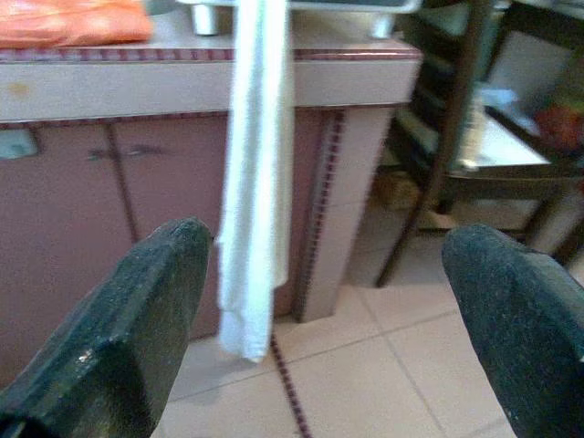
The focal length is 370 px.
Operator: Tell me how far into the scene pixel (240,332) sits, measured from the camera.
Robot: About 80.1 cm.
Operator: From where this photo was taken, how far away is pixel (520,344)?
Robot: Maybe 6.9 cm.
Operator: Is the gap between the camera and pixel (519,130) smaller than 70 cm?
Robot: no
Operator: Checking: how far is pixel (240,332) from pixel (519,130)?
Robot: ~92.7 cm
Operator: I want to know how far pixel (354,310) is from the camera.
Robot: 102.5 cm.
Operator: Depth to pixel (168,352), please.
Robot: About 7.5 cm from the camera.
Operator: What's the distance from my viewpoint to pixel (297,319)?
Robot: It's 99.1 cm away.
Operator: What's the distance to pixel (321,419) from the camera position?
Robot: It's about 82.7 cm away.
